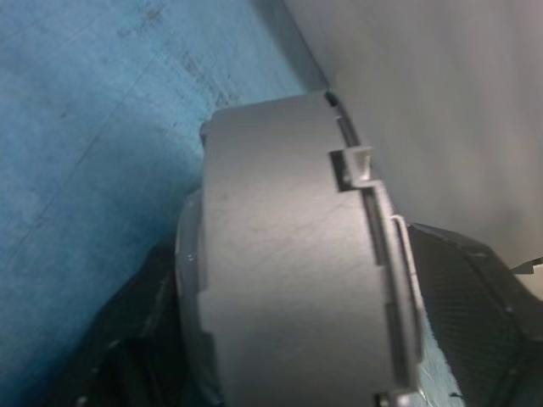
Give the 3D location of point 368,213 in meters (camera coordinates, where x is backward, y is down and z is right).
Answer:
(-0.065, 0.002, 0.019)

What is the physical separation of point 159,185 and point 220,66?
0.13 metres

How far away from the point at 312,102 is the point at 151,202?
6.3 centimetres

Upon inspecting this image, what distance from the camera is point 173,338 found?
0.07m

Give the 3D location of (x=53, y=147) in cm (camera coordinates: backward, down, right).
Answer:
(-8.9, -1.6, -5.9)

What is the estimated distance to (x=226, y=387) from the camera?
61 mm

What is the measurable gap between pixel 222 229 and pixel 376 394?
0.04 meters

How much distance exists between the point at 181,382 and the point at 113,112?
90 mm

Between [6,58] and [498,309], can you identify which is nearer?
[498,309]

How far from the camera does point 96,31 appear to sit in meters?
0.12

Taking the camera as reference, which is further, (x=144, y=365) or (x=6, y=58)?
(x=6, y=58)

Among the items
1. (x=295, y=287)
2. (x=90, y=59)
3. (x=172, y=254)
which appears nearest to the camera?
(x=295, y=287)

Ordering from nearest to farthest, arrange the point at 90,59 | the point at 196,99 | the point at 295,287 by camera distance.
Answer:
the point at 295,287
the point at 90,59
the point at 196,99

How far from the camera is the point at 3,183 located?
7.4 cm

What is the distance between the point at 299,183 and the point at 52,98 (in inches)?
3.14

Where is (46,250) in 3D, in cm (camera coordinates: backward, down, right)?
(-7.6, 1.1, -5.2)

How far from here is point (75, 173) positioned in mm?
91

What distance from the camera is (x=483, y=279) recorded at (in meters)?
0.07

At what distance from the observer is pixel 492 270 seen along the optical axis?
70 millimetres

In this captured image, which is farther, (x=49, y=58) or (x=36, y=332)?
(x=49, y=58)

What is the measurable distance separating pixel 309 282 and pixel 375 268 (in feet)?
0.04

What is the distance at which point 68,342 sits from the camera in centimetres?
7.2

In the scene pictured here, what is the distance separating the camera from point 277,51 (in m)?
0.35
